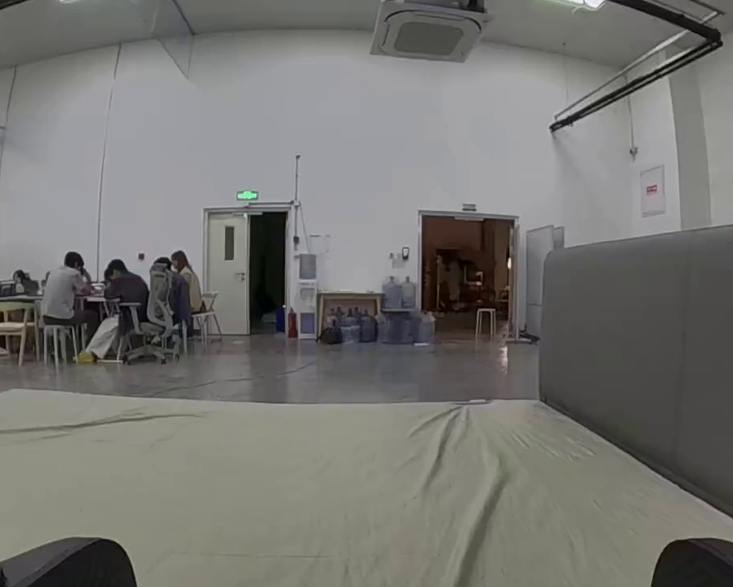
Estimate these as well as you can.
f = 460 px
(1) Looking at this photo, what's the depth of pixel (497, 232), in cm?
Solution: approximately 773.2 cm
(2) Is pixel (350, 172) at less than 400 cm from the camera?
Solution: no
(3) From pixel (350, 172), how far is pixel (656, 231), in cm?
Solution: approximately 538.2 cm
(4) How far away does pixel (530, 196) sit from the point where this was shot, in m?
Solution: approximately 7.414 m
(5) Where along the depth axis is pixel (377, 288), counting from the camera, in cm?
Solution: approximately 727.5 cm
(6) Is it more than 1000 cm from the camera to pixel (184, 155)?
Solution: no
